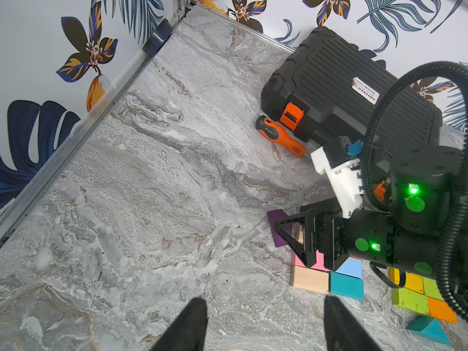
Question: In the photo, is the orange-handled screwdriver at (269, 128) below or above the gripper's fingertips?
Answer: above

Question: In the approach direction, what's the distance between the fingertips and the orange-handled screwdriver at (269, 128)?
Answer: 14.0 in

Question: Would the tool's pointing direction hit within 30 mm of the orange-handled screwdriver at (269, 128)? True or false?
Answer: true

